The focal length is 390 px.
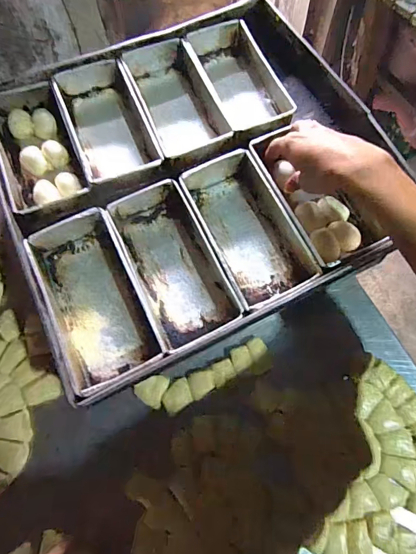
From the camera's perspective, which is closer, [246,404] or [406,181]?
[406,181]

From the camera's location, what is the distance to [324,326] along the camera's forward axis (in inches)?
22.27

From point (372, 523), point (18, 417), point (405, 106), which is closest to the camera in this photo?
point (372, 523)

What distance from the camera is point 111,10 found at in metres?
1.012

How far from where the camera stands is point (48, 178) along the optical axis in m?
0.539

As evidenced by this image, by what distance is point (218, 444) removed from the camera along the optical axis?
0.527 metres

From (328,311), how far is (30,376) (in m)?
0.425

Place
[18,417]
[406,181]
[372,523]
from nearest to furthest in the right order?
[406,181]
[372,523]
[18,417]

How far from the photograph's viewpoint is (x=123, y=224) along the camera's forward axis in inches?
20.39

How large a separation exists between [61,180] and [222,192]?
0.216 m

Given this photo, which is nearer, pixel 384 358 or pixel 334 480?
pixel 334 480

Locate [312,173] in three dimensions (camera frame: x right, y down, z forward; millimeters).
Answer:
(112, -112, 411)

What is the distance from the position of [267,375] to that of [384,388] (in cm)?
15.5

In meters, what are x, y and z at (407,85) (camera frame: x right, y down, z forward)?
(0.747, -0.720, 1.400)

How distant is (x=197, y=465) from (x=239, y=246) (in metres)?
0.281

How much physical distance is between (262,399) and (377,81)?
141.6 cm

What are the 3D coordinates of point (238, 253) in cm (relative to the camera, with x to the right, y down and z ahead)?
(3.9, -3.3, 50.6)

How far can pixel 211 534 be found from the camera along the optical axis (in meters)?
0.504

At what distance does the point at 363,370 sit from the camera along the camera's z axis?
544mm

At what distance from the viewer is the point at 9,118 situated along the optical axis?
54.8 centimetres

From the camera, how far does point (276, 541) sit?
493 mm

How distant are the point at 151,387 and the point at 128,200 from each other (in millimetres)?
249
